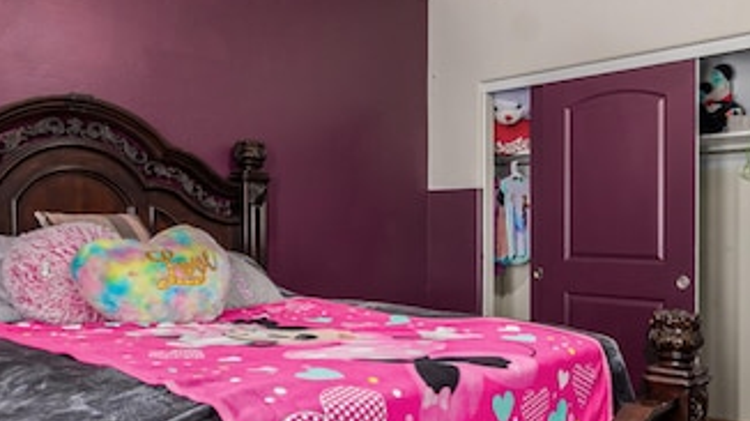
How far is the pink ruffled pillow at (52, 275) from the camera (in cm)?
207.2
